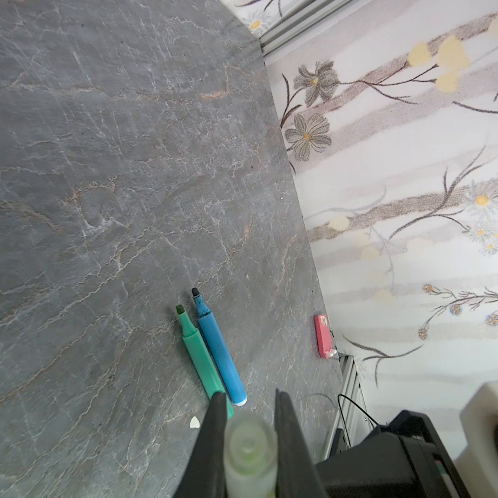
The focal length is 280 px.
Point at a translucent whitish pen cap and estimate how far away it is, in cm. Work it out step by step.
Position in the image: (249, 436)
Endpoints: (223, 454), (277, 454)
Size in pixels = 277 - 223 = 54 px
True size ≈ 1.3 cm
Distance = focal length · true size / size in pixels = 280 · 1.3 / 54 = 6.7 cm
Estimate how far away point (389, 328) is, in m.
0.65
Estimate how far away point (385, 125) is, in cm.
57.5
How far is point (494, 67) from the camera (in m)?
0.48
